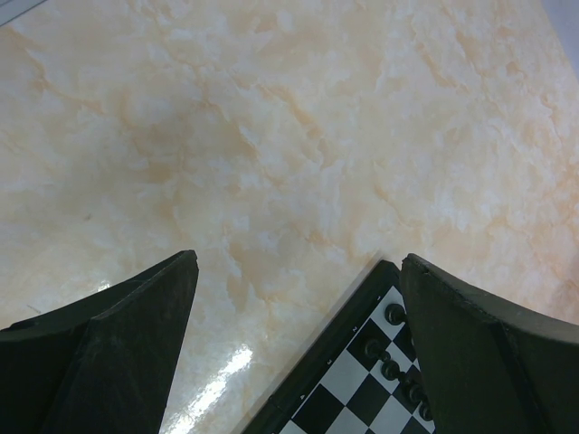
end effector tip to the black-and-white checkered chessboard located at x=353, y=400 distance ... 18.3 cm.
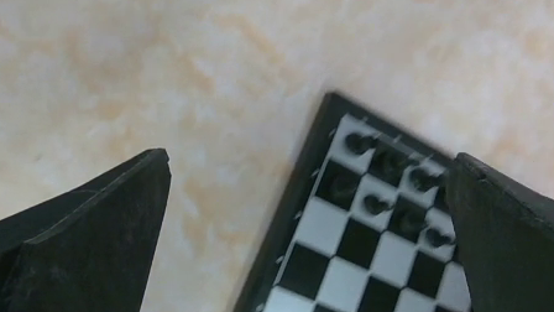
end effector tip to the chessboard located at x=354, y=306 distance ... 23.0 cm.
